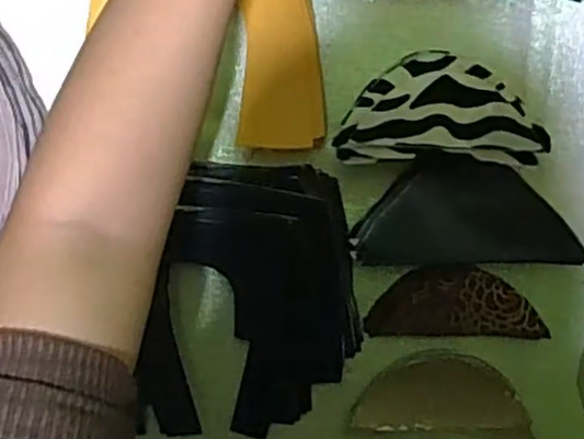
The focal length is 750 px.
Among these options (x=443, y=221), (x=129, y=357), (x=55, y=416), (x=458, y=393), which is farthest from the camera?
(x=458, y=393)

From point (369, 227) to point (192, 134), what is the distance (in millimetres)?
174

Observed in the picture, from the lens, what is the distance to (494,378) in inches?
20.39

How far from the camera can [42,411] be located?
26.7cm

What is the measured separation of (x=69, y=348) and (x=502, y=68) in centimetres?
33.9

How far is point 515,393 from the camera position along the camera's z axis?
52.3 centimetres

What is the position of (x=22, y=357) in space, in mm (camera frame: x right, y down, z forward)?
(-96, 49, 274)

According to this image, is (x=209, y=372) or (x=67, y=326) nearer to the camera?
(x=67, y=326)

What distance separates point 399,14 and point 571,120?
0.14m

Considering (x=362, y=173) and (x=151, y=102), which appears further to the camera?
(x=362, y=173)

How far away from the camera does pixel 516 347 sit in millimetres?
526

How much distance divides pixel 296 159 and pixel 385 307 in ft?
0.40

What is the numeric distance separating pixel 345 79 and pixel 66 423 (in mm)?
307

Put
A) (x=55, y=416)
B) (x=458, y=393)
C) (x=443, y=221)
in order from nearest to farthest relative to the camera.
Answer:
(x=55, y=416), (x=443, y=221), (x=458, y=393)

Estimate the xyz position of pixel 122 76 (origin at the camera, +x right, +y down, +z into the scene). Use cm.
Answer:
(-7.3, -6.1, 32.1)

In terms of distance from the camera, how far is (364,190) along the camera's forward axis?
0.51 m

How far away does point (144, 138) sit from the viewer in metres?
0.33

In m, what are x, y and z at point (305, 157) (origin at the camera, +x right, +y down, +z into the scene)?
(0.009, -0.041, 0.495)

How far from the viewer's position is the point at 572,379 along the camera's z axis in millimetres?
530

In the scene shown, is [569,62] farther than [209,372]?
No

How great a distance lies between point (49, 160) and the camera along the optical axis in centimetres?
31.6

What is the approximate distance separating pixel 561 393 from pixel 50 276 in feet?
1.25

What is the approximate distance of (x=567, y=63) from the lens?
48.6 centimetres
